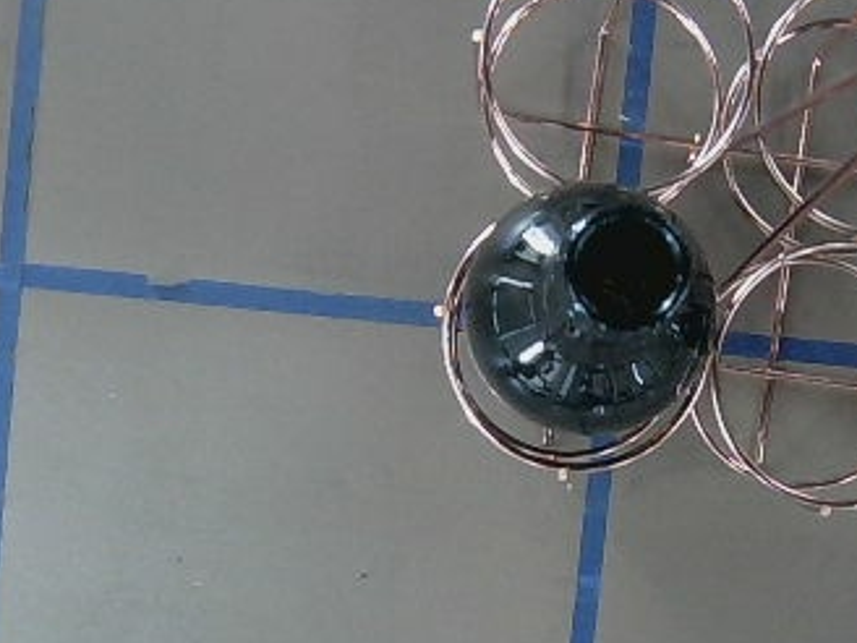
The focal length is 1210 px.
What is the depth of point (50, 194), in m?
0.484
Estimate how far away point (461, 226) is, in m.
0.492
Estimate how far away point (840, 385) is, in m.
0.497
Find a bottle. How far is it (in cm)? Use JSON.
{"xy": [589, 288], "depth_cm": 24.1}
